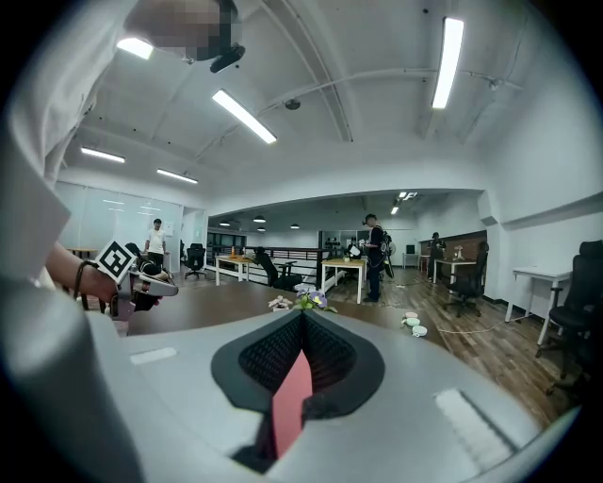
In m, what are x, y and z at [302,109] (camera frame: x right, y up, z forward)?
(-0.032, 2.291, 2.025)

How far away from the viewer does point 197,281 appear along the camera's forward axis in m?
3.079

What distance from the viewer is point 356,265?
239.8 centimetres

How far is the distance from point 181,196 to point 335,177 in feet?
16.031

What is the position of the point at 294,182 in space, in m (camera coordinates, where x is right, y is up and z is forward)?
(-0.237, 1.283, 3.145)

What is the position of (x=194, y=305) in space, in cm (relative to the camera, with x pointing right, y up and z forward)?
(-51.5, -31.4, 52.8)

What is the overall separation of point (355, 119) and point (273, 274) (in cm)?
323.3

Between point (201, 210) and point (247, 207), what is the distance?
7.867ft

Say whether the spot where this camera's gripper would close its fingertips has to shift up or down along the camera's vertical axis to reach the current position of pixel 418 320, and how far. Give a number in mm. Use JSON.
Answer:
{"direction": "down", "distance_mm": 256}

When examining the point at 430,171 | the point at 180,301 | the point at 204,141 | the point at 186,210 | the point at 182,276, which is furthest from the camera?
the point at 186,210

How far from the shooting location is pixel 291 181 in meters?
3.180

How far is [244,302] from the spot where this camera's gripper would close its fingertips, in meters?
0.671

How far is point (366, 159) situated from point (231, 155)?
3426 millimetres

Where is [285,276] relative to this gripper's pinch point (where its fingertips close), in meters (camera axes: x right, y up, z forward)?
(-0.311, -0.575, 2.122)

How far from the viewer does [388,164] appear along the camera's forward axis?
7.437 feet

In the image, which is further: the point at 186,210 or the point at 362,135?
the point at 186,210

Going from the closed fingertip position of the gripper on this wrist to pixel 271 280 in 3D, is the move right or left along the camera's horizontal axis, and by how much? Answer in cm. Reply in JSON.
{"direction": "left", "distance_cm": 55.8}

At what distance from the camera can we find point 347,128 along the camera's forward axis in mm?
2269

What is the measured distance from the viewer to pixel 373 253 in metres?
2.321

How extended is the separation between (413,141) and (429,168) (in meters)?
0.654

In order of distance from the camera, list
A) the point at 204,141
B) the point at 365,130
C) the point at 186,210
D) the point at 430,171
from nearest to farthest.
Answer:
the point at 430,171 < the point at 365,130 < the point at 204,141 < the point at 186,210

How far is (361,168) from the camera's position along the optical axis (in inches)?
98.58

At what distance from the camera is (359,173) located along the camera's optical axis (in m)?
2.516

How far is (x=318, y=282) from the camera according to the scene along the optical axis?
9.437 feet

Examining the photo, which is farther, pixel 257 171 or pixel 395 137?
pixel 257 171

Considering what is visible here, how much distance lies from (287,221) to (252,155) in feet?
8.636

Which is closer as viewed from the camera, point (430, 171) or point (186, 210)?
point (430, 171)
